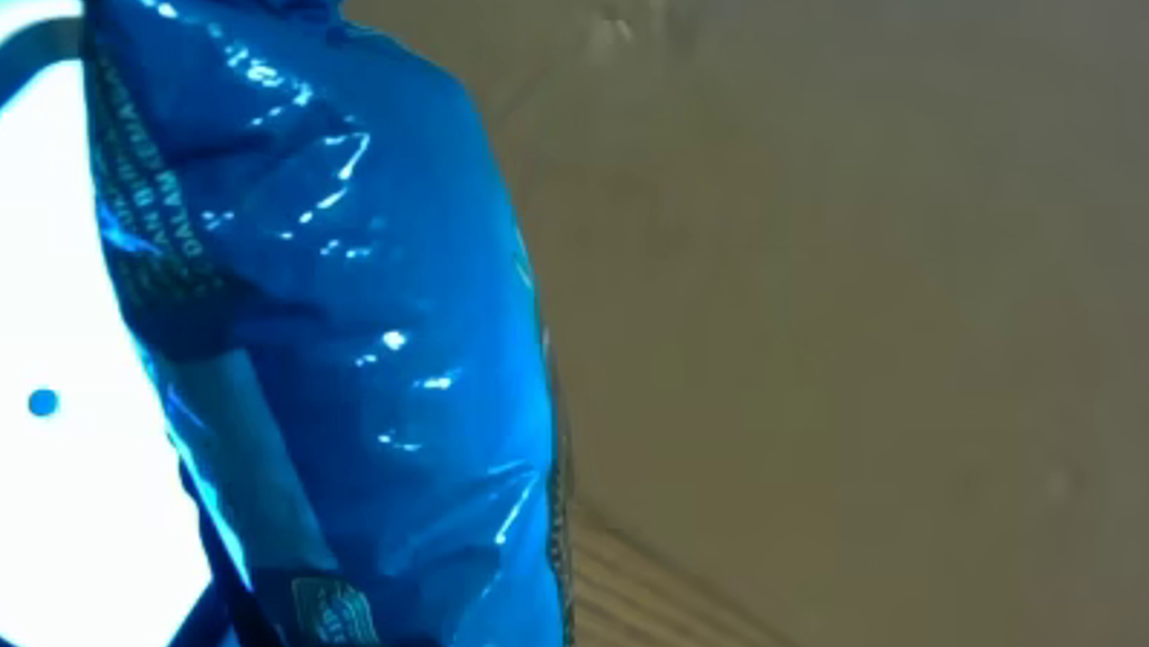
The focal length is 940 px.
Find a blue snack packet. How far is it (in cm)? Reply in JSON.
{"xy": [307, 220], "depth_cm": 6.6}
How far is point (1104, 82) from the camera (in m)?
0.19
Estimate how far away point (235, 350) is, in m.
0.07
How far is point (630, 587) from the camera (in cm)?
30.2
